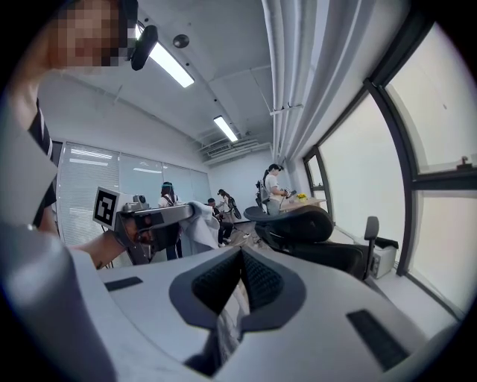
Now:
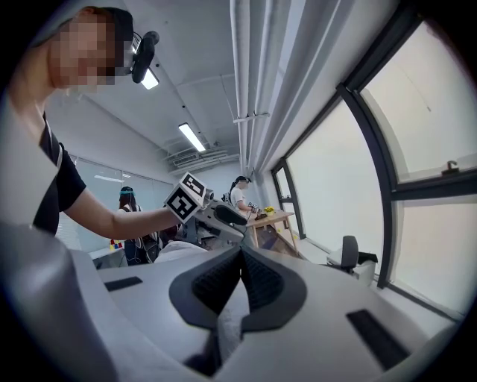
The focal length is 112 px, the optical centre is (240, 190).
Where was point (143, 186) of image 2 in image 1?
[181, 176]
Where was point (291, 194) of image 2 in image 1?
[323, 181]
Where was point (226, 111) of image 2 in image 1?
[256, 101]
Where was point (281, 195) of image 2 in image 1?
[312, 182]
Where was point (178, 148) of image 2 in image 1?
[211, 139]
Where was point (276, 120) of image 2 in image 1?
[309, 111]
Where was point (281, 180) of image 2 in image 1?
[313, 168]
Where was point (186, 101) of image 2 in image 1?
[218, 95]
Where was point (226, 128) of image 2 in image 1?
[256, 118]
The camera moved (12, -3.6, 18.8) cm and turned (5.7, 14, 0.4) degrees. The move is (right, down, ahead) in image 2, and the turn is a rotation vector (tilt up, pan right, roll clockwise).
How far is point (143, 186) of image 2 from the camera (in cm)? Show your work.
Match in image 1: (181, 176)
Lens distortion: too large to triangulate
Estimated depth ≈ 245.5 cm
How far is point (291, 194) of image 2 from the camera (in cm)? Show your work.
Match in image 1: (323, 181)
Lens distortion: too large to triangulate
Estimated depth ≈ 199.9 cm
